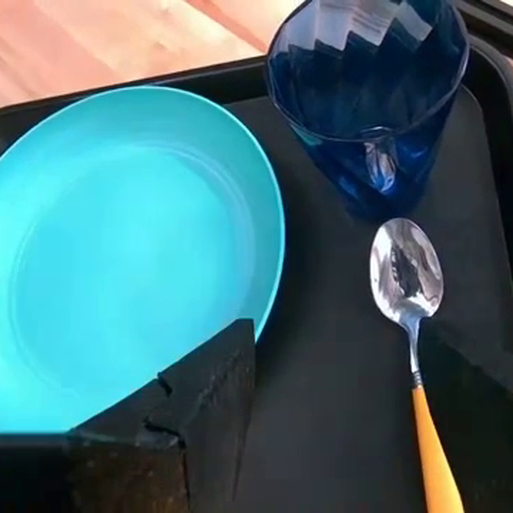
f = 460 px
Input: by how far is the cup at pixel (366,56) above or below the gripper axis in the wrist cam image
Output: up by 69 mm
Input: what's the forward distance to the plate at pixel (113,255) from the fingertips along the approach axis
Output: 221 mm
Input: right of the claw: the plate at pixel (113,255)? (Y/N)
Output: N
Input: Sighting down the gripper, is the spoon at pixel (405,270) within 50 mm of that line? (Y/N)
Output: N
Input: Which side would I find the cup at pixel (366,56) on relative to my fingers, left or right?
Output: right
